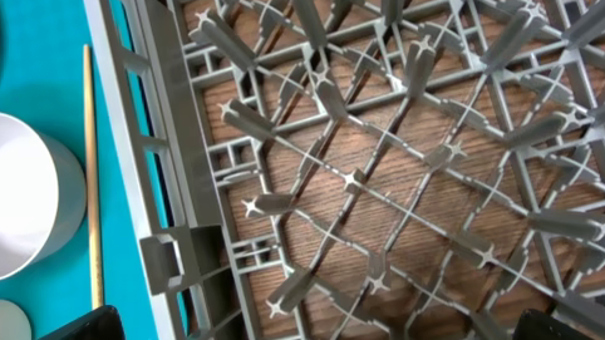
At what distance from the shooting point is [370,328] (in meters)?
0.279

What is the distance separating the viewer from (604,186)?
9.59 inches

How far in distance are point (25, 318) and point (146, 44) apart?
244 mm

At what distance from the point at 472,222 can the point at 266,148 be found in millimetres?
153

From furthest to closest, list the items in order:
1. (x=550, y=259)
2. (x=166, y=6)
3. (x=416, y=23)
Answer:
(x=166, y=6)
(x=416, y=23)
(x=550, y=259)

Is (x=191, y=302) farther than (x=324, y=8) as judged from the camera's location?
No

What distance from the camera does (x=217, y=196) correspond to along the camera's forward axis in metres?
0.292

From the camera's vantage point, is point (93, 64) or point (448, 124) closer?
point (448, 124)

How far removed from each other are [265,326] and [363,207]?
11.2 cm

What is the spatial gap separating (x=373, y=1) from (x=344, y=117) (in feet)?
0.290

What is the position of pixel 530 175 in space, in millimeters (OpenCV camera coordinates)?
(150, 3, 262)

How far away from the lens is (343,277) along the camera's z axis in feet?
0.943

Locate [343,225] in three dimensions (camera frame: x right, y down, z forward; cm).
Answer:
(3.0, 4.0, 29.0)

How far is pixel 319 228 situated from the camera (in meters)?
0.286

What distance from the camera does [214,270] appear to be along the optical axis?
0.266 metres

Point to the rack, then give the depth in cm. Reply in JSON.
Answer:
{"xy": [422, 182], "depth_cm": 27.2}

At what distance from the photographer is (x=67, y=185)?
0.293 meters

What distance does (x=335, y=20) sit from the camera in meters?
0.292
